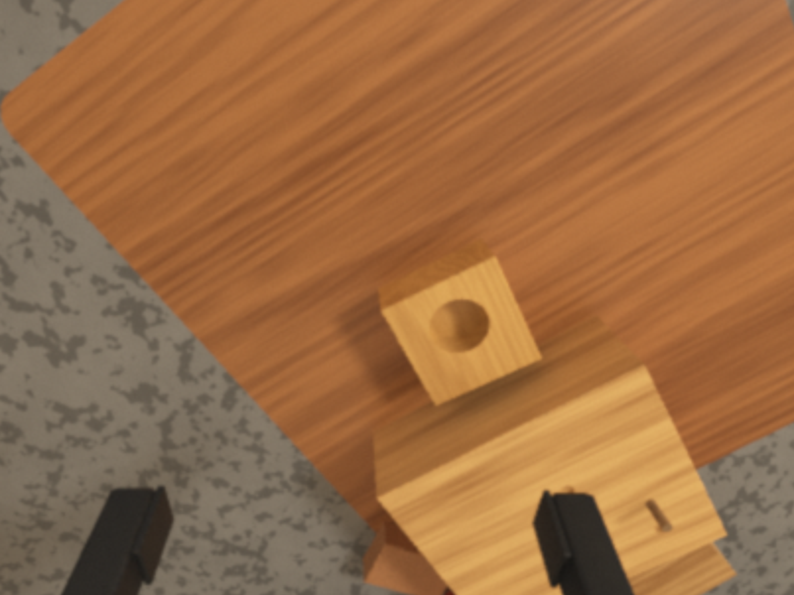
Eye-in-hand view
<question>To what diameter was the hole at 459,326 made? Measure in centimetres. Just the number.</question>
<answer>2.9</answer>
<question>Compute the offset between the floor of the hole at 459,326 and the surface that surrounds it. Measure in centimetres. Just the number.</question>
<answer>1.5</answer>
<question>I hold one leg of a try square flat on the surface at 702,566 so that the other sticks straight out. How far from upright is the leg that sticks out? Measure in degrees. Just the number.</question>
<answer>0</answer>
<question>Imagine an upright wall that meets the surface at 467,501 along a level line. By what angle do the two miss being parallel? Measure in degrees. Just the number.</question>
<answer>90</answer>
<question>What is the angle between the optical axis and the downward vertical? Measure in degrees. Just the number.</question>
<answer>26</answer>
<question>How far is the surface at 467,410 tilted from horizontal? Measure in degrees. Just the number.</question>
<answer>90</answer>
